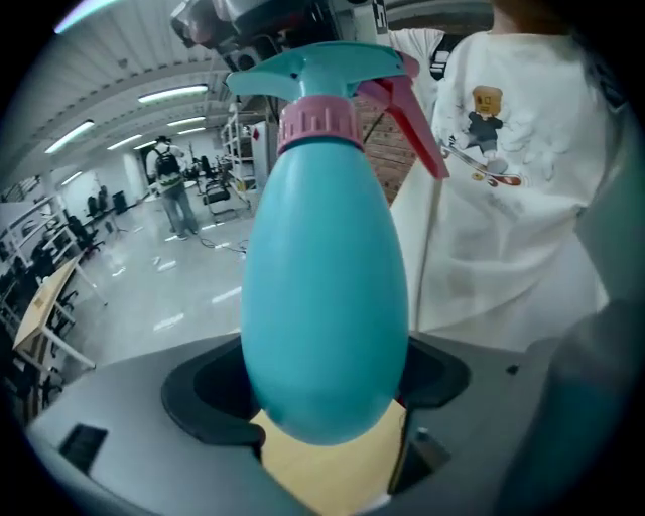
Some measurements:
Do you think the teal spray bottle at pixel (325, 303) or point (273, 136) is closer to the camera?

the teal spray bottle at pixel (325, 303)

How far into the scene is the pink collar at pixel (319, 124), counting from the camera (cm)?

~5.8 cm

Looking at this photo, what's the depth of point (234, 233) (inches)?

~87.0 in

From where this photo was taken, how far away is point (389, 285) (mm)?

~60 mm

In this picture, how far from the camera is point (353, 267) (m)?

~0.057 m

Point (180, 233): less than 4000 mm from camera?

yes

